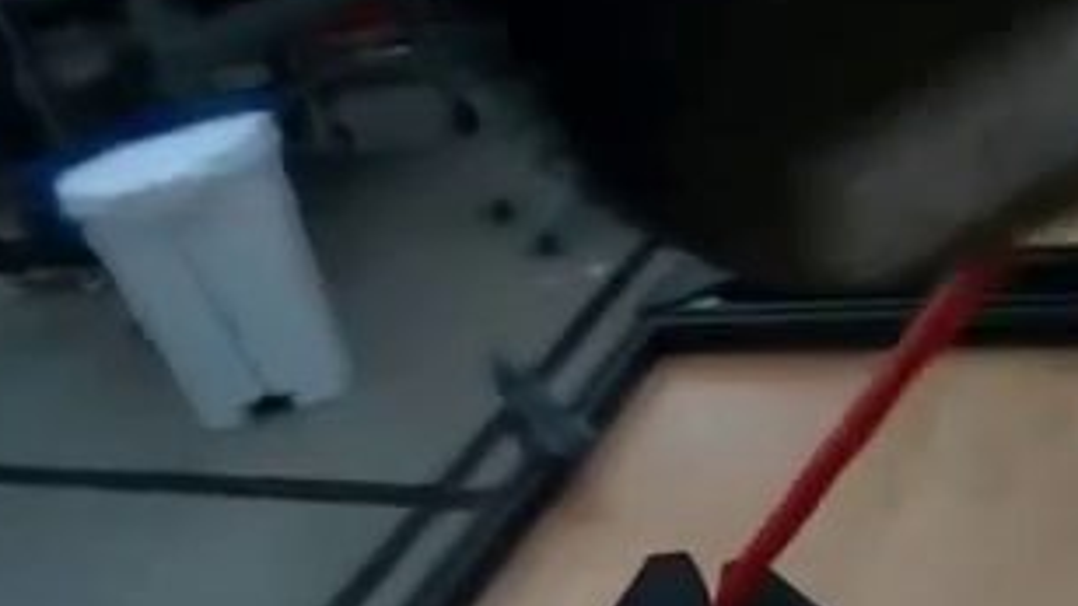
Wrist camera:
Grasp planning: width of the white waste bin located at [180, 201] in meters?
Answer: 0.40
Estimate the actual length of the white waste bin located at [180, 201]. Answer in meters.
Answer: 0.61
